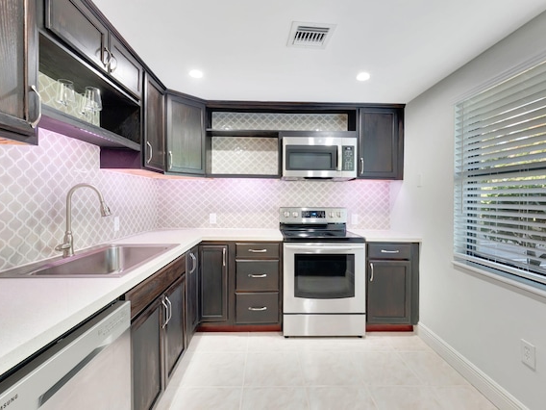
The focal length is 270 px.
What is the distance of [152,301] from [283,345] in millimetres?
1374

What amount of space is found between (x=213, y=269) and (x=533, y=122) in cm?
251

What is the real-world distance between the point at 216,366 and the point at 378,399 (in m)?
1.17

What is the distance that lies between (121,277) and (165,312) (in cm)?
56

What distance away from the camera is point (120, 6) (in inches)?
56.3

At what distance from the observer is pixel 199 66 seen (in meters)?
2.07

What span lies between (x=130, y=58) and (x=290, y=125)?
5.52 ft

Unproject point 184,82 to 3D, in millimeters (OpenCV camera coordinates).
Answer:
(-773, -1068, 2340)

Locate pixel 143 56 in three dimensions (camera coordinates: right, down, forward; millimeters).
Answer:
(-919, -1057, 1917)

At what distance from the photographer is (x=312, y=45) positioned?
174 centimetres

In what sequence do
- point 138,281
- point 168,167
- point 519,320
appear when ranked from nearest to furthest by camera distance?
1. point 138,281
2. point 519,320
3. point 168,167

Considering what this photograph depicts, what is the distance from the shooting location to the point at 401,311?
2.54 metres

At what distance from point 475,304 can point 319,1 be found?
2153mm

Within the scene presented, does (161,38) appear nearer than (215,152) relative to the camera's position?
Yes

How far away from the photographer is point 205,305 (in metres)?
2.52

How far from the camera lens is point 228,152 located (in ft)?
9.95

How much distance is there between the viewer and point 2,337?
2.31 ft

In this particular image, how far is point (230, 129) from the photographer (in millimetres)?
2880

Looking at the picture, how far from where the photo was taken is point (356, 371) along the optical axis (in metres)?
2.00

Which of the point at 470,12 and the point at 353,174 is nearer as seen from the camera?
the point at 470,12

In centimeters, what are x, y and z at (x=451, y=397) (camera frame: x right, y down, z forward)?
(118, 126, 173)

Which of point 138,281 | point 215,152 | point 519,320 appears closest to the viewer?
point 138,281

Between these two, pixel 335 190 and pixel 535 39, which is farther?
pixel 335 190
